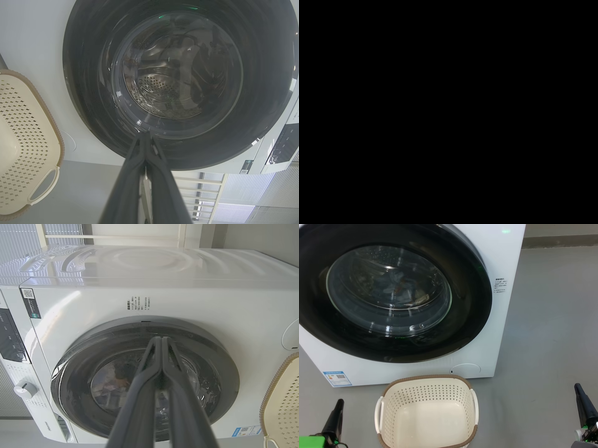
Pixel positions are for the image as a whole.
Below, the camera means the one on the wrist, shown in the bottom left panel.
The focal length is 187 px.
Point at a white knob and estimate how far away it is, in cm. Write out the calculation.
Pixel: (25, 389)
Endpoints: (18, 382), (33, 396)
Apparent span = sqrt((33 - 18)^2 + (396 - 382)^2) = 21 px
Actual span: about 5.2 cm
Depth = focal length * actual span / apparent span = 187 * 5.2 / 21 = 46.3 cm
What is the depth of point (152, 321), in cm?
36.3
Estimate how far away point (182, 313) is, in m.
0.376
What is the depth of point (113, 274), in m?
0.409
